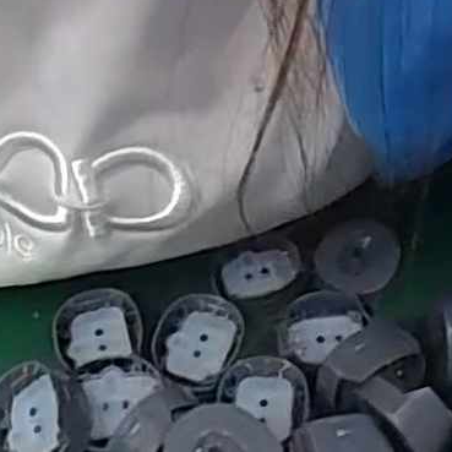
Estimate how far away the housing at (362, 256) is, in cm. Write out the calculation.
Opposite edges: (313, 255), (401, 255)
Real size ≈ 2.7 cm
Size in pixels = 401 − 313 = 88 px
Focal length ≈ 860 px
Depth = focal length × real size / size in pixels = 860 × 2.7 / 88 = 26.4 cm
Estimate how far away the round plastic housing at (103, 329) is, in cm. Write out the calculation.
Opposite edges: (52, 329), (143, 329)
Real size ≈ 2.7 cm
Size in pixels = 143 − 52 = 91 px
Depth = focal length × real size / size in pixels = 860 × 2.7 / 91 = 25.5 cm
